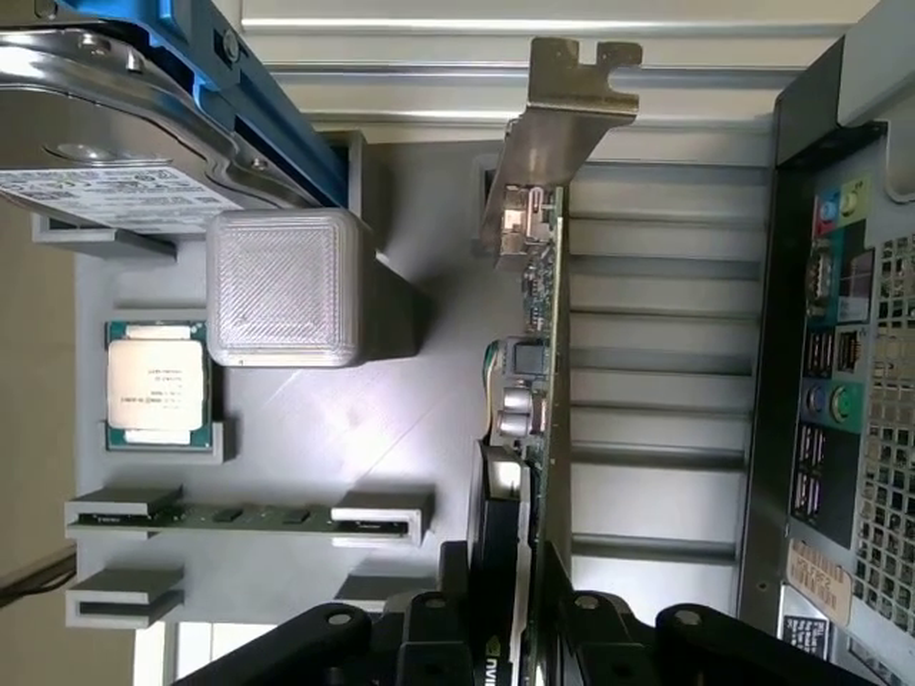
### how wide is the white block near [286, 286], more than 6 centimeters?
No.

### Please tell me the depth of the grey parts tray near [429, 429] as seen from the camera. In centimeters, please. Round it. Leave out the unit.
24

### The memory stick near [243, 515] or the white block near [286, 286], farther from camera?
memory stick

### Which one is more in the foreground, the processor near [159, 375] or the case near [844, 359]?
case

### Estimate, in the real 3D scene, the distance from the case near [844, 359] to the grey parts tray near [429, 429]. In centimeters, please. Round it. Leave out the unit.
15

